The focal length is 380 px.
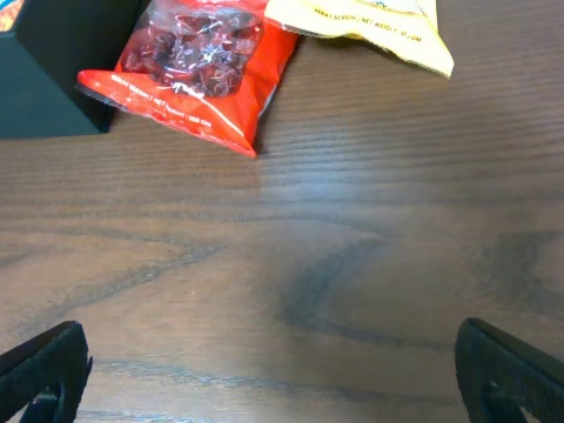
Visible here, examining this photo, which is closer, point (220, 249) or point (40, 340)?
point (40, 340)

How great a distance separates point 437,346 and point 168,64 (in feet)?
0.65

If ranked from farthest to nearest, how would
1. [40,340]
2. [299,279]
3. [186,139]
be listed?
[186,139], [299,279], [40,340]

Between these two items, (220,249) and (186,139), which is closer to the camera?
(220,249)

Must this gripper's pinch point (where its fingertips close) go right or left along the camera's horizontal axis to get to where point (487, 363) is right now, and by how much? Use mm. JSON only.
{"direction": "right", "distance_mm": 47}

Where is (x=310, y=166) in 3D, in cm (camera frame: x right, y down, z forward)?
(1.6, -2.5, 21.1)

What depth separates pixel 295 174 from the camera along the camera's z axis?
0.21 meters

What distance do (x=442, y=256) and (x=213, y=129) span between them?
0.428ft

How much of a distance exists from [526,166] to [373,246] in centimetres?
8.8

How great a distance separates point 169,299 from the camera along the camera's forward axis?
0.624 feet

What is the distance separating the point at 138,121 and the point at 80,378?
0.18 m

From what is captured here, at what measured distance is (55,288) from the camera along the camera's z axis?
201 millimetres

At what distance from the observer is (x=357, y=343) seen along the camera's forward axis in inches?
6.72

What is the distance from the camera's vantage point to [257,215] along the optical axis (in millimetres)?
203

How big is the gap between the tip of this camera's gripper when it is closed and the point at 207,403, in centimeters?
9.4

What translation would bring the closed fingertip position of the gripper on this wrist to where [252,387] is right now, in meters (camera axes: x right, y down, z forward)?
(-0.009, 0.043, 0.074)

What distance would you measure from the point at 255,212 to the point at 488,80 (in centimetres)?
15.2

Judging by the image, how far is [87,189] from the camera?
0.23m

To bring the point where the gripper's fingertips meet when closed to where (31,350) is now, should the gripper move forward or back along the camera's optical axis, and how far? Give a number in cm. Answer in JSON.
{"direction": "back", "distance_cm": 2.0}

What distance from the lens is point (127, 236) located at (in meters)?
0.21

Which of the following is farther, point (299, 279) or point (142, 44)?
point (142, 44)

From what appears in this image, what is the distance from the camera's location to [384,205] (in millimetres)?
196

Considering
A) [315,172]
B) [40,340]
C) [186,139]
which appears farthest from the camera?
[186,139]

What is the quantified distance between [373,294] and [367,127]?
0.309ft

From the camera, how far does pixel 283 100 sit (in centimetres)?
23.3

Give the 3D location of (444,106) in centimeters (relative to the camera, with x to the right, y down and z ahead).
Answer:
(9.1, -5.9, 21.6)

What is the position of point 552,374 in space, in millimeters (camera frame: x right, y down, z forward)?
(47, 28, 68)
